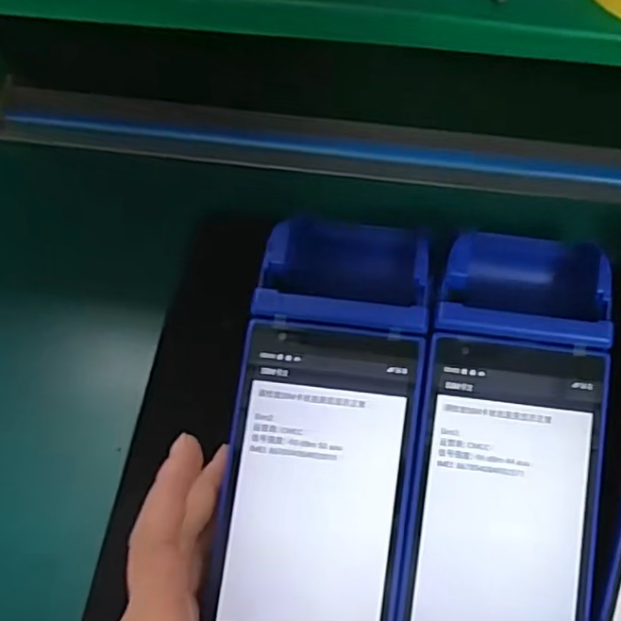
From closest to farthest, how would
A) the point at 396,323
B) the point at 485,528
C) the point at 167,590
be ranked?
1. the point at 167,590
2. the point at 485,528
3. the point at 396,323

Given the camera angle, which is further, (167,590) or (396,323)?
(396,323)

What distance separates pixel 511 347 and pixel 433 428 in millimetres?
51

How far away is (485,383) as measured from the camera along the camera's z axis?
0.26 meters

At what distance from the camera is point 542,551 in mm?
240

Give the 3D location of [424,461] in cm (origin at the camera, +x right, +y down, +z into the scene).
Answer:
(5.0, 6.6, 25.7)

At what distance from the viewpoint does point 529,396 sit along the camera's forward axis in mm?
259

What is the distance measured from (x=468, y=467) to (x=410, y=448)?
0.03 m

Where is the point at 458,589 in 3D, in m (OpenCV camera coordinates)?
(0.063, 0.119, 0.241)

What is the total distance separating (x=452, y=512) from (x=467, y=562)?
0.02m

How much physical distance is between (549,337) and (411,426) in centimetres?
7.3

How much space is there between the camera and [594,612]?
228 millimetres

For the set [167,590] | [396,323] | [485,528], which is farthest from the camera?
[396,323]

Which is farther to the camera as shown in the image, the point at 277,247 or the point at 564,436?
the point at 277,247

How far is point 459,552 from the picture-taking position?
24.6cm

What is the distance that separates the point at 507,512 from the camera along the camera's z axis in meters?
0.25

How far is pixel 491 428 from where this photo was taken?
257mm

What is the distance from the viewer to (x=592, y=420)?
0.25 m

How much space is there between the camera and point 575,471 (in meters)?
0.24

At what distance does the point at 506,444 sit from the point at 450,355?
0.05 metres

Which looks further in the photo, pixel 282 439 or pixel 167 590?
pixel 282 439

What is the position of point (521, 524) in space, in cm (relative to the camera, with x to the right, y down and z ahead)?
(9.1, 9.3, 24.5)
